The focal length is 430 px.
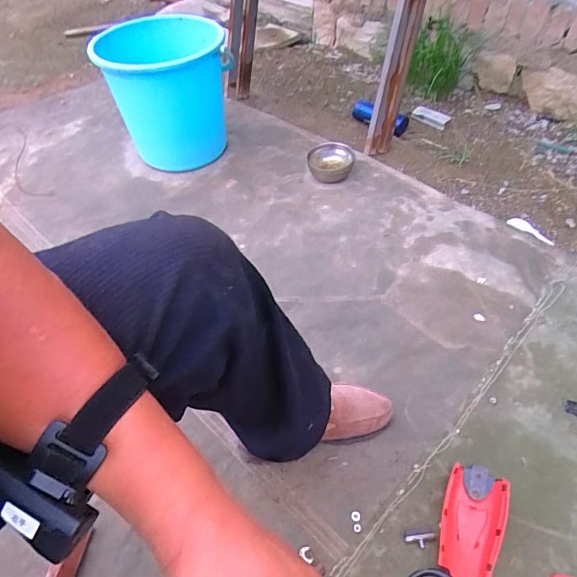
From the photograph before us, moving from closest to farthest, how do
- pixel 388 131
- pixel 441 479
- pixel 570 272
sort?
1. pixel 441 479
2. pixel 570 272
3. pixel 388 131

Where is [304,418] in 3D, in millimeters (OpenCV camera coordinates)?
(21, 170, 564)

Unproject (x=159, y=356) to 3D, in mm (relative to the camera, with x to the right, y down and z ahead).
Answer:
(-96, 51, 323)

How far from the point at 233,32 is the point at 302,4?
0.419 meters

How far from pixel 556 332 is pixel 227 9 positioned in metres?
2.133

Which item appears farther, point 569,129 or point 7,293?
point 569,129

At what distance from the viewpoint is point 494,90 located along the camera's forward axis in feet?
4.156

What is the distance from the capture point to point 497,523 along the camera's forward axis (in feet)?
1.927

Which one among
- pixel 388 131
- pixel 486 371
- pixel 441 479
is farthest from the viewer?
pixel 388 131

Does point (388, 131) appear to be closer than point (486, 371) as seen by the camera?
No

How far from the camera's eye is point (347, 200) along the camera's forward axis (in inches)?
43.61

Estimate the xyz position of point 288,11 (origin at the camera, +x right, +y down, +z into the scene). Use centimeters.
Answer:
(-0.1, -117.0, 183.1)

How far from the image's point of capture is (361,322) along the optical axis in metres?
0.861

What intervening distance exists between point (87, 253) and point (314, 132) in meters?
1.111

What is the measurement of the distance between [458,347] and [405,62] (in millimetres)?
689

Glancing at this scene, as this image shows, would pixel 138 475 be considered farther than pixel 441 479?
No

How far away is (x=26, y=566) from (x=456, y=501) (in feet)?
2.044

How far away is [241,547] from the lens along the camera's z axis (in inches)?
9.13

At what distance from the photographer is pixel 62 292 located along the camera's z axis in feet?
0.912

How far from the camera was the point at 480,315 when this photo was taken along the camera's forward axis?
2.769ft

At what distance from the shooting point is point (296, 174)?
1.214m

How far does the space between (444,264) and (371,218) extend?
208mm

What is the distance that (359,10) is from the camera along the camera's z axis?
1.417m
